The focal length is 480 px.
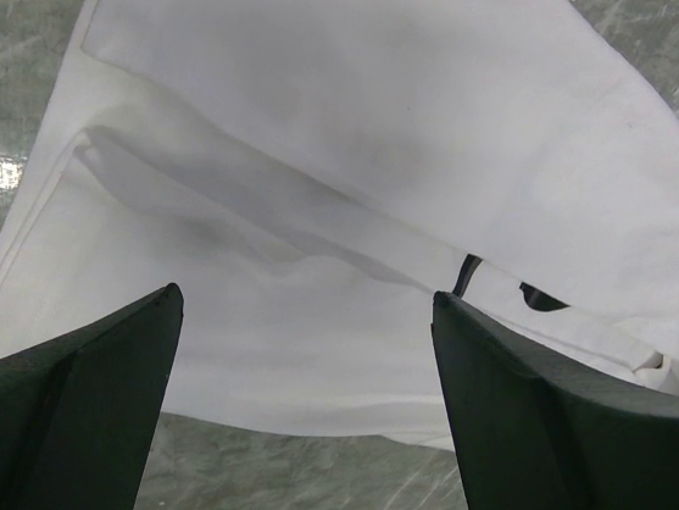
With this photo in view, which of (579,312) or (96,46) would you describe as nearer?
(96,46)

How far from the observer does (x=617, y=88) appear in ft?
0.80

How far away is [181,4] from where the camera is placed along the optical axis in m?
0.16

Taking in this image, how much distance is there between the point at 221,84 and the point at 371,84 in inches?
2.42

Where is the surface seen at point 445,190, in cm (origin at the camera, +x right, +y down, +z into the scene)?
(5.2, -3.1, 23.4)

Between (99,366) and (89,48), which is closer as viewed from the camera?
(99,366)

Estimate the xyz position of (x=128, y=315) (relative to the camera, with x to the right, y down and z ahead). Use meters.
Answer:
(-0.051, 0.015, 0.115)

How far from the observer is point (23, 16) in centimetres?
14.7

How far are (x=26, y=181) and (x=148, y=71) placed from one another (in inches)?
2.36

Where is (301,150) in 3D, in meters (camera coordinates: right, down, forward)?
(-0.016, -0.044, 0.199)

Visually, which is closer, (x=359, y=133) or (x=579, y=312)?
(x=359, y=133)

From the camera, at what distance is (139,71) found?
0.17 metres

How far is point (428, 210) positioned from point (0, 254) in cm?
18.4

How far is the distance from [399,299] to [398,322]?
1.5 centimetres

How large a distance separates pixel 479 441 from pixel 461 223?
154mm

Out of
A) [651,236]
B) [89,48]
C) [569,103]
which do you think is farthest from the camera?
[651,236]

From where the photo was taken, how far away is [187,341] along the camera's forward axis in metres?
0.22

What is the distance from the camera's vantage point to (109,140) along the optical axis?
172 millimetres

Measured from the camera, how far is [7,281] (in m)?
0.18

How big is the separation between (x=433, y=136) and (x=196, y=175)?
0.349 feet

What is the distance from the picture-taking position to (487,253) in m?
0.26

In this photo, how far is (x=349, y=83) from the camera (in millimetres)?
194

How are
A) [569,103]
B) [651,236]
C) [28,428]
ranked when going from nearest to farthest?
[28,428] < [569,103] < [651,236]
